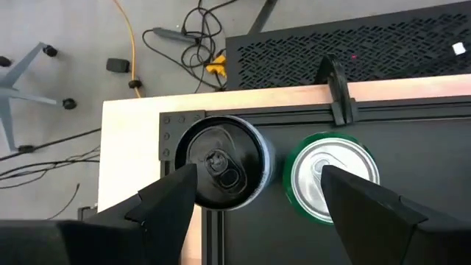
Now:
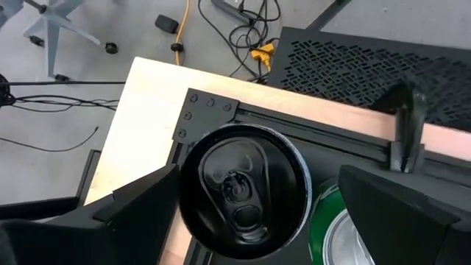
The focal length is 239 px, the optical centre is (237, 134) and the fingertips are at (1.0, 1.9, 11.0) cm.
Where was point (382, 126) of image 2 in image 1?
[321, 94]
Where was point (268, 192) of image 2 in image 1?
[241, 157]
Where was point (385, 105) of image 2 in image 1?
[320, 78]
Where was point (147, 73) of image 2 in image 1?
[119, 112]
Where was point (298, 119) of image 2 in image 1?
[257, 109]
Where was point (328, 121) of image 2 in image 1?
[280, 104]
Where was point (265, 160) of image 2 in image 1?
[229, 137]
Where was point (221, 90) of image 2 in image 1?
[187, 106]
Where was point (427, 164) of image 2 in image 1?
[360, 112]
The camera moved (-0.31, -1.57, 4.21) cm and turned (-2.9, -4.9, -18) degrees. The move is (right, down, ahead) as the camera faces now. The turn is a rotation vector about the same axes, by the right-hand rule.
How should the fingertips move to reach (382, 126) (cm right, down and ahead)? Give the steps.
Match in image 1: (321, 94)
Lens distortion: small
With the camera's turn undone = (321, 94) rotated by (2.9, 4.9, 18) degrees = (356, 112)
Parallax in x = 356 − 382 = -26 px
Pixels from centre = 356 − 237 = 119 px
Depth = (focal length × move right − pixels from centre × move ahead) ÷ parallax = (239 × (-0.31) − 119 × 4.21) ÷ (-26) = (-74.09 − 500.99) ÷ (-26) = -575.08 ÷ (-26) = 22.1 cm
Right of the camera = (x − centre x) × depth ÷ focal length = (382 − 237) × 22.1 ÷ 239 = 13.4 cm
Down from the camera = (y − centre y) × depth ÷ focal length = (126 − 134) × 22.1 ÷ 239 = -0.7 cm
Offset = (right, down, depth) − fingertips = (13.4, -0.7, 22.1) − (1.0, 1.9, 11.0) = (12.4, -2.6, 11.1) cm
Between the fingers? no
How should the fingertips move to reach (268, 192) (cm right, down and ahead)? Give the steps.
Match in image 1: (241, 157)
Lens distortion: small
With the camera's turn undone = (241, 157) rotated by (2.9, 4.9, 18) degrees = (256, 148)
Parallax in y = 148 − 192 = -44 px
Pixels from centre = 148 − 134 = 14 px
Depth = (focal length × move down − pixels from centre × move ahead) ÷ parallax = (239 × (-1.57) − 14 × 4.21) ÷ (-44) = (-375.23 − 58.94) ÷ (-44) = -434.17 ÷ (-44) = 9.9 cm
Right of the camera = (x − centre x) × depth ÷ focal length = (268 − 237) × 9.9 ÷ 239 = 1.3 cm
Down from the camera = (y − centre y) × depth ÷ focal length = (192 − 134) × 9.9 ÷ 239 = 2.4 cm
Offset = (right, down, depth) − fingertips = (1.3, 2.4, 9.9) − (1.0, 1.9, 11.0) = (0.3, 0.5, -1.1) cm
Between the fingers? yes
